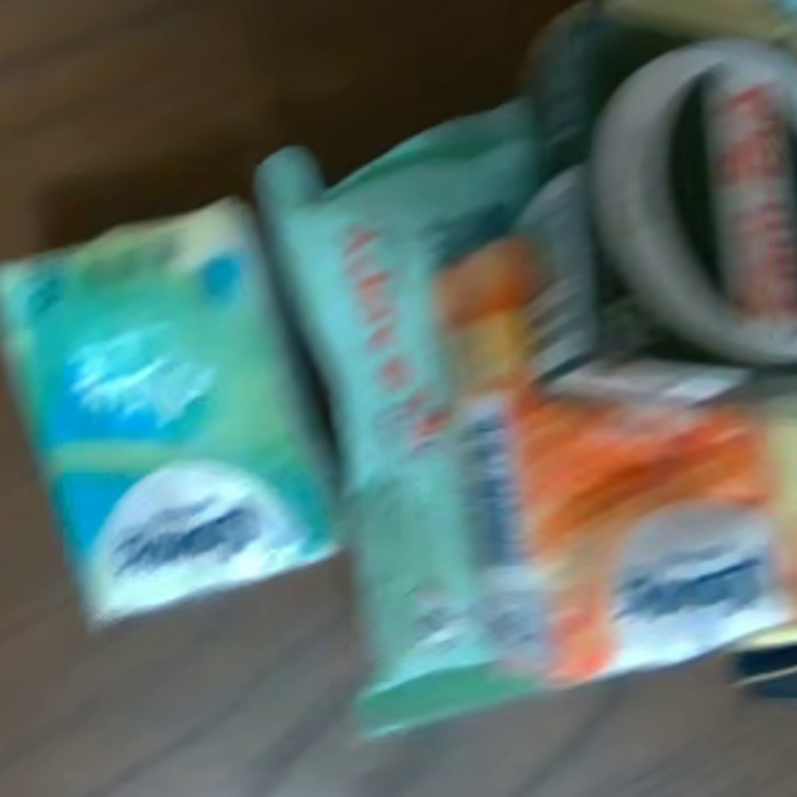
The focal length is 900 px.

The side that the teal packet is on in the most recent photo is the left.
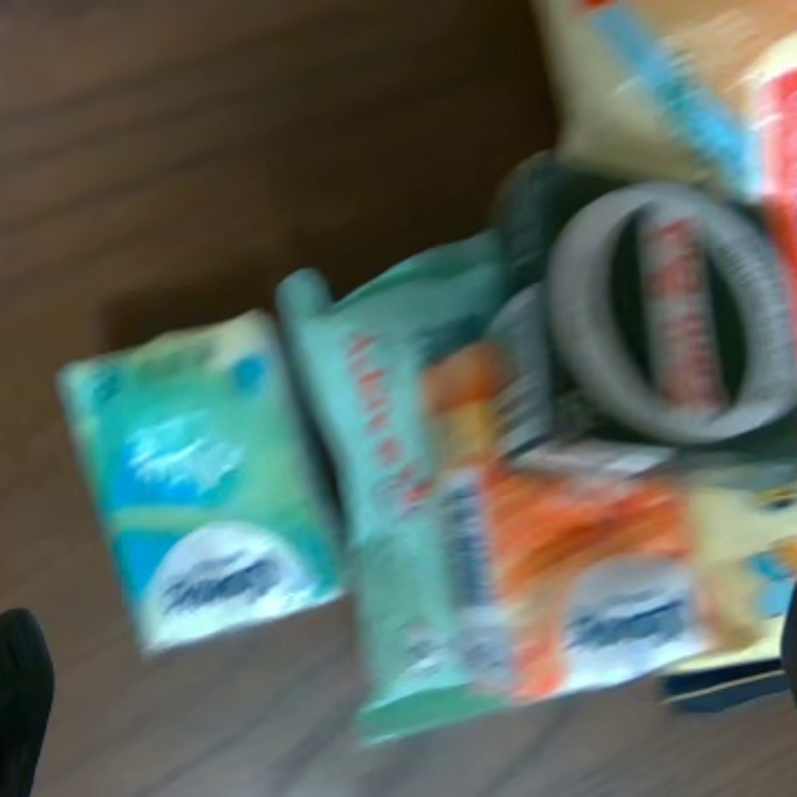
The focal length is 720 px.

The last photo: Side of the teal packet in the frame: left.
